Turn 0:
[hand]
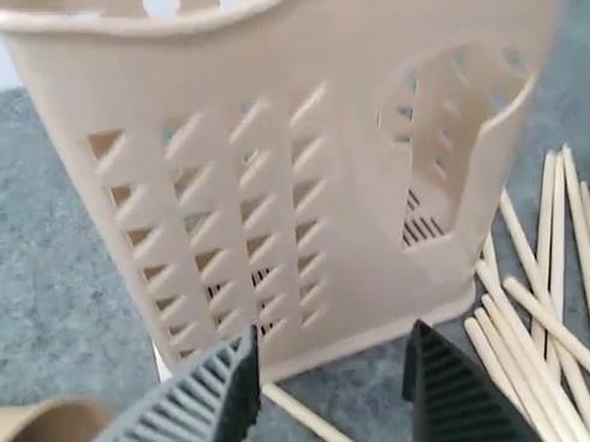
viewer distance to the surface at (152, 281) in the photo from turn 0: 16.4 cm
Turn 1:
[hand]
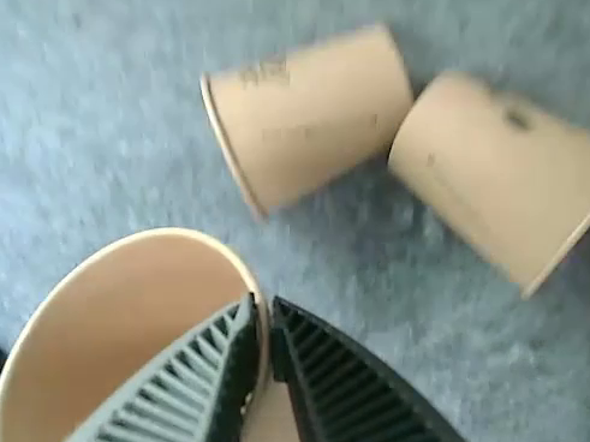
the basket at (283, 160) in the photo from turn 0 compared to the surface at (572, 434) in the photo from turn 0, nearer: the basket at (283, 160) in the photo from turn 0
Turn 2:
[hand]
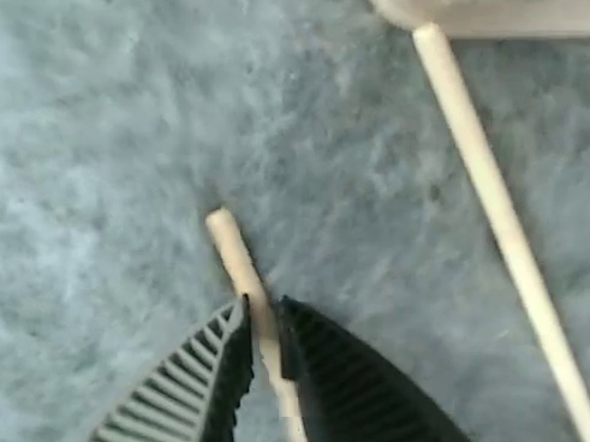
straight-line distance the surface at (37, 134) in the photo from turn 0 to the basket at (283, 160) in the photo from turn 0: 27.5 cm
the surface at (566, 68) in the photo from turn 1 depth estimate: 28.2 cm
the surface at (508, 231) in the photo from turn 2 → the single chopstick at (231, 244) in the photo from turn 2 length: 5.9 cm
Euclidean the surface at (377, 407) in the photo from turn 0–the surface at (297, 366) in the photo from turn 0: 3.6 cm
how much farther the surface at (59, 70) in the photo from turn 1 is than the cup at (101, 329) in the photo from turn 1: 18.1 cm
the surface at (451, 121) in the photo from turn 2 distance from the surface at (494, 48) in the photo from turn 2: 1.6 cm
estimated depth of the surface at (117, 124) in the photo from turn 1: 34.9 cm
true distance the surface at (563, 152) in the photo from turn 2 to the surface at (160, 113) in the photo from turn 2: 8.3 cm
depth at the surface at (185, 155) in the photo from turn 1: 33.3 cm
